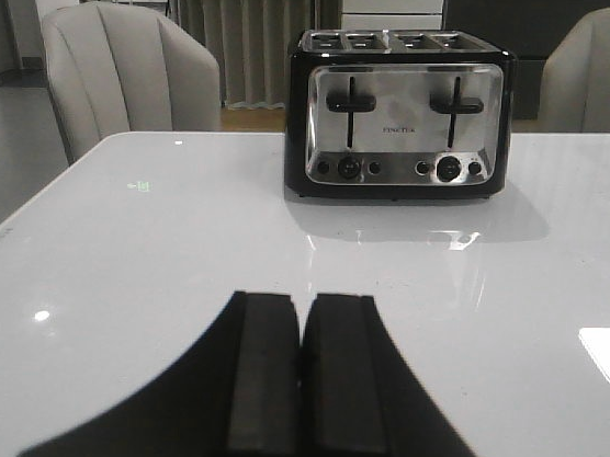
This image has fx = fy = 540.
<question>Find the distance between point (72, 90) and the camera.</question>
<answer>1.38 m.</answer>
<question>Find the distance between point (598, 73) and the camera.</question>
<answer>1.65 m.</answer>
<question>Find the distance between point (99, 89) and the camera.</question>
<answer>1.47 m.</answer>
